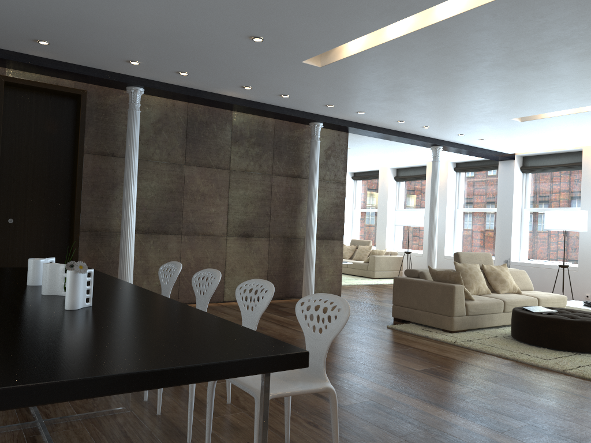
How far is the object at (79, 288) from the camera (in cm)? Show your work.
Opposite edges: (80, 261), (78, 309)
Real size ≈ 23.2 cm
Size in pixels = √((80 − 78)² + (309 − 261)²) = 48 px
Focal length ≈ 510 px
Distance from the camera = focal length × real size ÷ size in pixels = 510 × 23.2 ÷ 48 = 246.5 cm
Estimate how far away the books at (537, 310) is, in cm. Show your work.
Opposite edges: (522, 307), (556, 311)
Real size ≈ 39.0 cm
Size in pixels = √((556 − 522)² + (311 − 307)²) = 34 px
Distance from the camera = focal length × real size ÷ size in pixels = 510 × 39.0 ÷ 34 = 585.0 cm
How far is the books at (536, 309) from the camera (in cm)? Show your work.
Opposite edges: (523, 307), (555, 311)
Real size ≈ 36.9 cm
Size in pixels = √((555 − 523)² + (311 − 307)²) = 32 px
Distance from the camera = focal length × real size ÷ size in pixels = 510 × 36.9 ÷ 32 = 588.1 cm
